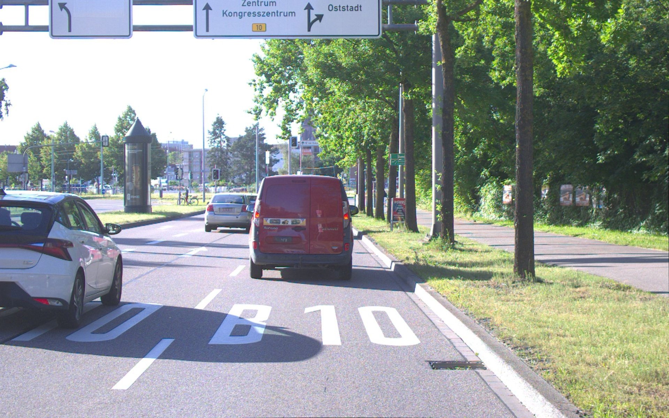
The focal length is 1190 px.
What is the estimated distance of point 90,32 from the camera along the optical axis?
31.8 metres

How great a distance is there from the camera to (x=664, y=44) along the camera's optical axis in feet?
114

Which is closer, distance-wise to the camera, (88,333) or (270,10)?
(88,333)

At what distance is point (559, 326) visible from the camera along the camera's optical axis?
38.9 feet

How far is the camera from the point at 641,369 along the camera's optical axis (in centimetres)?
903

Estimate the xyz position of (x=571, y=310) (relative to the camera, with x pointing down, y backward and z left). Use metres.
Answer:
(1.20, -13.68, -2.74)

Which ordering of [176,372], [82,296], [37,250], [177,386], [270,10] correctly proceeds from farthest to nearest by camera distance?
[270,10] → [82,296] → [37,250] → [176,372] → [177,386]

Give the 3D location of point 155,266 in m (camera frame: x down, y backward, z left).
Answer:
(1.13, -22.20, 3.28)

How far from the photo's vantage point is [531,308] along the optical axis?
1344cm

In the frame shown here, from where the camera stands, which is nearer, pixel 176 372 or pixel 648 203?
pixel 176 372

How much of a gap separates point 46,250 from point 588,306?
20.7ft

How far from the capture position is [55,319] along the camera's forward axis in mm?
11717

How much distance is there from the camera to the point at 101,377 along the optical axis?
9.50m

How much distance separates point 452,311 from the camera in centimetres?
1414

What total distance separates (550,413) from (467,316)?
4998 millimetres

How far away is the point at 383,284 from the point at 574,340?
27.2 ft

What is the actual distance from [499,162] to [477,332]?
47.9 metres

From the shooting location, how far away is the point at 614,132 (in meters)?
37.4

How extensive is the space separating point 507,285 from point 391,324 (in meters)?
3.97

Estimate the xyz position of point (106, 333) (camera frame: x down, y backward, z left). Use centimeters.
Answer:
(130, -1209, 229)

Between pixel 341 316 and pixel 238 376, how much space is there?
15.3 feet

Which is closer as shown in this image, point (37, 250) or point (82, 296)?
point (37, 250)

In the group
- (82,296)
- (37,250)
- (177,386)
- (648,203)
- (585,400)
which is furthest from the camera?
(648,203)
